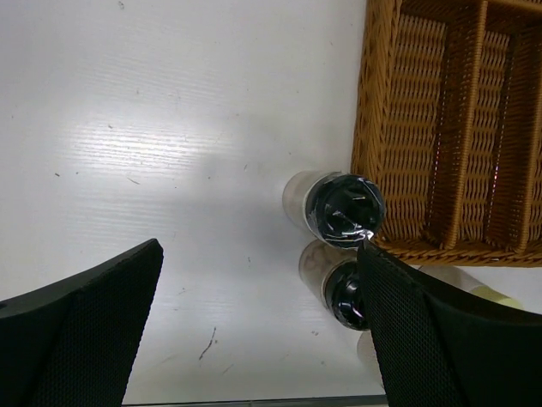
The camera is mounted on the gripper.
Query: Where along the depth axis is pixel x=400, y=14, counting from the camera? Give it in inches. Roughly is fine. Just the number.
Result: 14
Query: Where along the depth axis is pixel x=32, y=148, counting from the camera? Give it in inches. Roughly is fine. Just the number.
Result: 13
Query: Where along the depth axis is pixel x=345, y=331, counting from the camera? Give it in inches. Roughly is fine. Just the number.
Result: 16
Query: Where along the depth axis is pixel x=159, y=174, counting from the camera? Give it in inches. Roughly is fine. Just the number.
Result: 14
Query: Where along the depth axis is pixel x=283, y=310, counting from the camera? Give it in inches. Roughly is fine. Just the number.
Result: 15
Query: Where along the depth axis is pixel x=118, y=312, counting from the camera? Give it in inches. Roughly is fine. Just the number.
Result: 4
